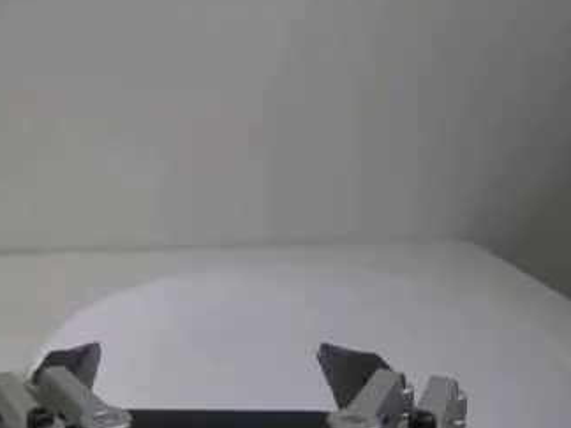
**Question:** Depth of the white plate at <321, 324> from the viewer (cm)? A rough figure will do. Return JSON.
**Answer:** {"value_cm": 44}

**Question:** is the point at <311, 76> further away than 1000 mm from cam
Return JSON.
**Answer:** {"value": false}

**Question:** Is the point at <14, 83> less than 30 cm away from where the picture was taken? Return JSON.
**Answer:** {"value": false}

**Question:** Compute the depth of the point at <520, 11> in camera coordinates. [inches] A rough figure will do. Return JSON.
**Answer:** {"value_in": 27}

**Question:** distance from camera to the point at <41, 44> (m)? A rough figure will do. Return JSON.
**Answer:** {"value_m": 0.59}

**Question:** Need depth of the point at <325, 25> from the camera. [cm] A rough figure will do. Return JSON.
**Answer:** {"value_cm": 64}

